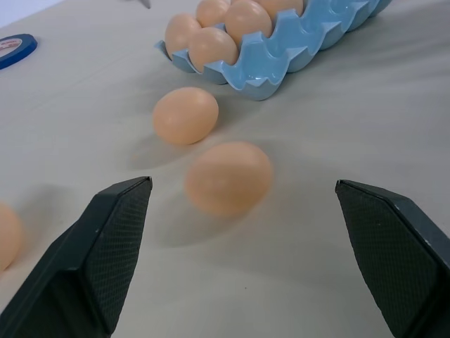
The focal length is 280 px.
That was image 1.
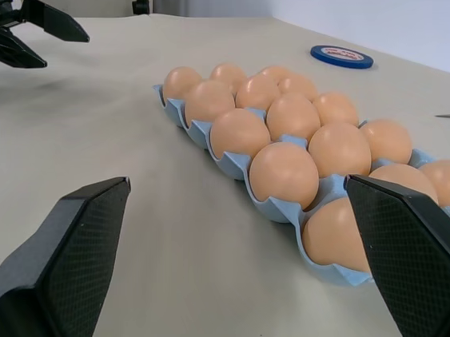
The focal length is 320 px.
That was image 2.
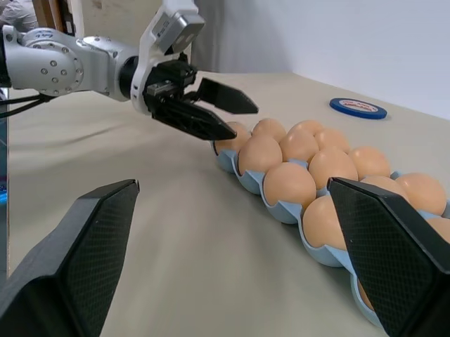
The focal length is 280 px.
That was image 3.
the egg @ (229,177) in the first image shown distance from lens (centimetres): 14.7
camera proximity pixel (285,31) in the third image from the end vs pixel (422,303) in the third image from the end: pixel (422,303) in the third image from the end
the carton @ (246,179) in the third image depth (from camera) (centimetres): 26.0
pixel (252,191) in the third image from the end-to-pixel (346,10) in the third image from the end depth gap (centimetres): 10.9
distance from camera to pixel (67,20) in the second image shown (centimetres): 33.3
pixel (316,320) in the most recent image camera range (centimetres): 16.2
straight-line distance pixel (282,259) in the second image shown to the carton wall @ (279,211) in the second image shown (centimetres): 2.8
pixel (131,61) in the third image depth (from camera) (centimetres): 29.0
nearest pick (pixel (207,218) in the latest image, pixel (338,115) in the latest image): pixel (207,218) in the latest image
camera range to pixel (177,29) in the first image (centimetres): 26.6
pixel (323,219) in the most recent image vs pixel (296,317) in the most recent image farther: pixel (323,219) in the most recent image
